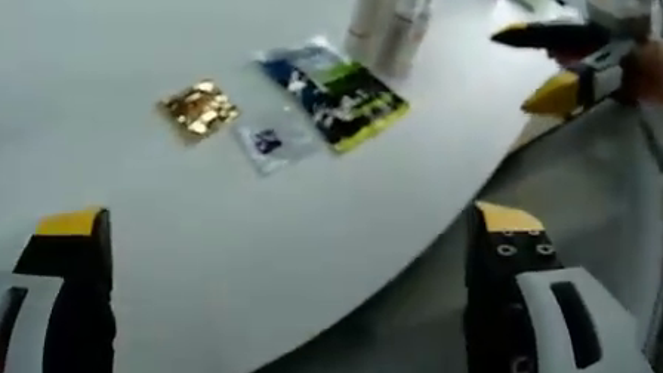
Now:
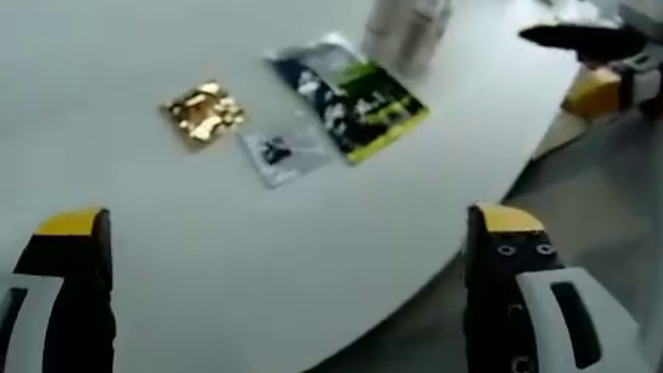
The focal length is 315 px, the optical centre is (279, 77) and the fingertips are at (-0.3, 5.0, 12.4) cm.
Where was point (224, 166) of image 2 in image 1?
[219, 157]
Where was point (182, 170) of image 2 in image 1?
[179, 162]
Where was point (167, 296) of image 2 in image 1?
[165, 280]
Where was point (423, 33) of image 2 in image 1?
[404, 34]
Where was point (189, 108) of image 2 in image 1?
[186, 104]
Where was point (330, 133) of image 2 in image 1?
[318, 126]
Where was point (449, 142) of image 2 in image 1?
[429, 134]
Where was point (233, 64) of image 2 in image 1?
[224, 65]
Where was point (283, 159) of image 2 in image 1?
[274, 149]
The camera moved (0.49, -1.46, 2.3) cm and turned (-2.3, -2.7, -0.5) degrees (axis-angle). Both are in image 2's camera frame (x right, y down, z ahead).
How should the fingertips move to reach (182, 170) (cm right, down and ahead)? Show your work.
Same point in image 1: (179, 162)
Lens distortion: too large to triangulate
Depth by eye: about 23.8 cm
Right of the camera: about -7.8 cm
Down from the camera: about 7.6 cm
Offset = (right, down, depth) - fingertips = (-7.8, 7.6, 23.8) - (-0.3, 5.0, 12.4) = (-7.5, 2.6, 11.4) cm
Between the fingers? no
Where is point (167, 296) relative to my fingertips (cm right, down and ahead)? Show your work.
Same point in image 1: (165, 280)
Lens distortion: too large to triangulate
Depth by eye: about 16.2 cm
Right of the camera: about -7.4 cm
Down from the camera: about 14.6 cm
Offset = (right, down, depth) - fingertips = (-7.4, 14.6, 16.2) - (-0.3, 5.0, 12.4) = (-7.1, 9.6, 3.8) cm
Between the fingers? no
